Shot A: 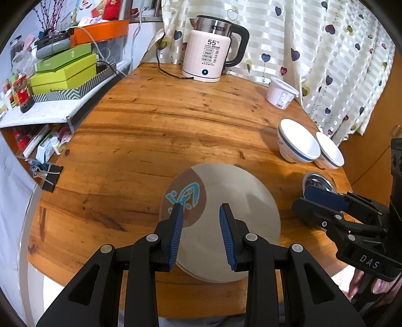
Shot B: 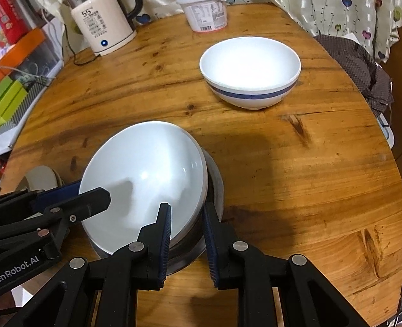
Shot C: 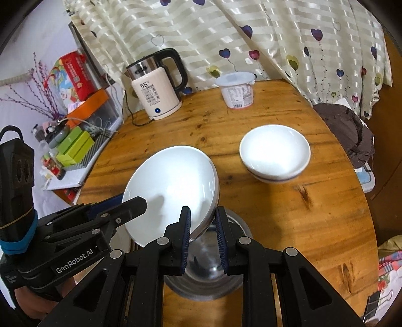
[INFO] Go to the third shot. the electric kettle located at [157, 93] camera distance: 467 mm
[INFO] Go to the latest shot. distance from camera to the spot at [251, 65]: 520 mm
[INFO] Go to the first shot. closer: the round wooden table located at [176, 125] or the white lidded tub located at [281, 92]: The round wooden table
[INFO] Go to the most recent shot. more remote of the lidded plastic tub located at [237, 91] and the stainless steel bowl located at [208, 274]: The lidded plastic tub
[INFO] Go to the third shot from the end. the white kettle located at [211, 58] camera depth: 400 mm
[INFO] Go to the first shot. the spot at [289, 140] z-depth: 247 mm
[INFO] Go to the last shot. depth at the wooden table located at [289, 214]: 199 mm
